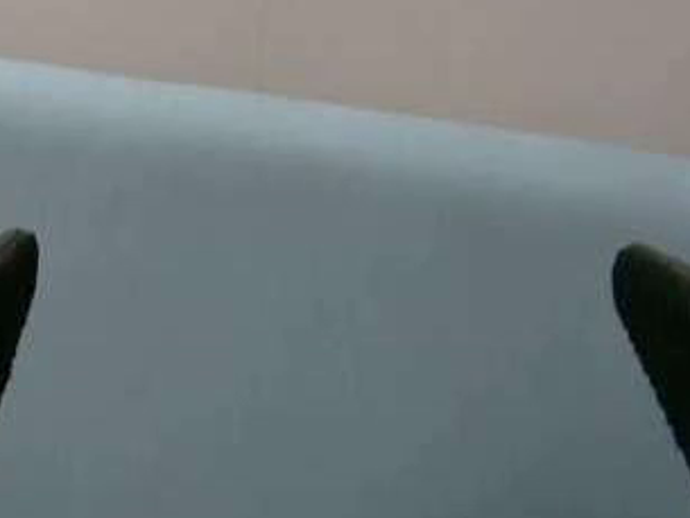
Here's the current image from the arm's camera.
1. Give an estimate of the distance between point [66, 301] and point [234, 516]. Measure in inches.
Around 4.9 inches
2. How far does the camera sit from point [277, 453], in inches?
Around 15.4 inches
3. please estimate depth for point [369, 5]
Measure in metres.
Around 0.471 metres
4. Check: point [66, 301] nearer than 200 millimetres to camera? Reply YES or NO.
NO
